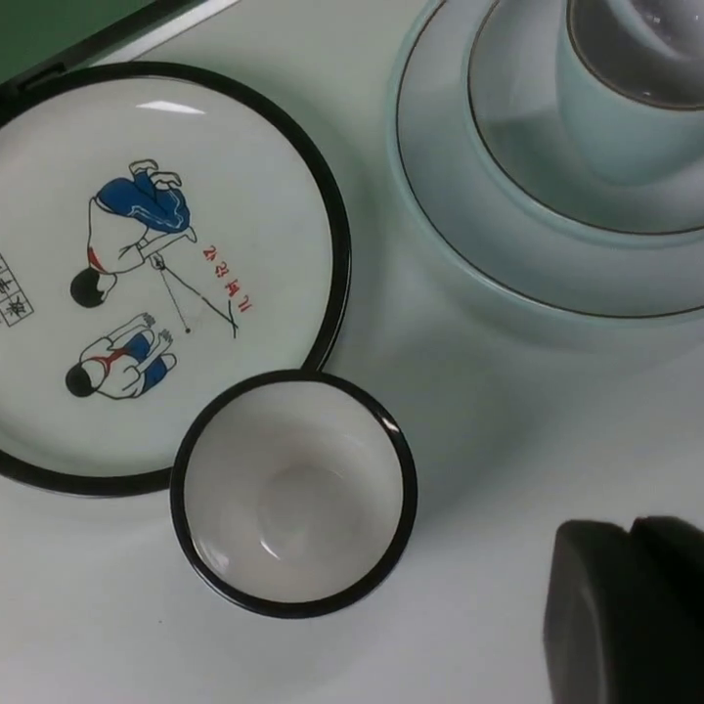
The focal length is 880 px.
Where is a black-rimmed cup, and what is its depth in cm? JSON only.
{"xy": [292, 494], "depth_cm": 33.2}
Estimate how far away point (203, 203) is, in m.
0.387
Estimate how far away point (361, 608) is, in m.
0.335
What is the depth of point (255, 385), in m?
0.285
